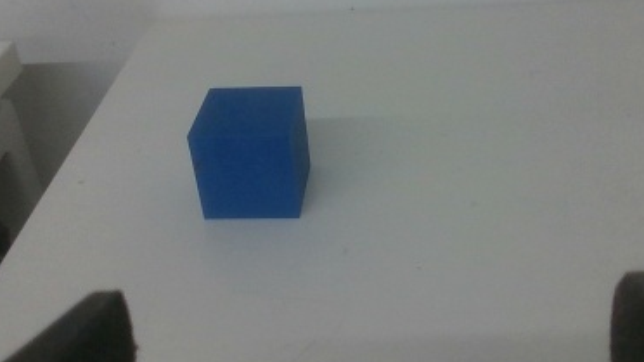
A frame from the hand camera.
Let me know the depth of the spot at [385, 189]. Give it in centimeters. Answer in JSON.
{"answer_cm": 41.4}
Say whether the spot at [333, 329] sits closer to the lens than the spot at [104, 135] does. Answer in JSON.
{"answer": true}
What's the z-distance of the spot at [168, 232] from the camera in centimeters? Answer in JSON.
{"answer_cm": 39.9}
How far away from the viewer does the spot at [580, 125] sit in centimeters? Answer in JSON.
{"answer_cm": 44.9}
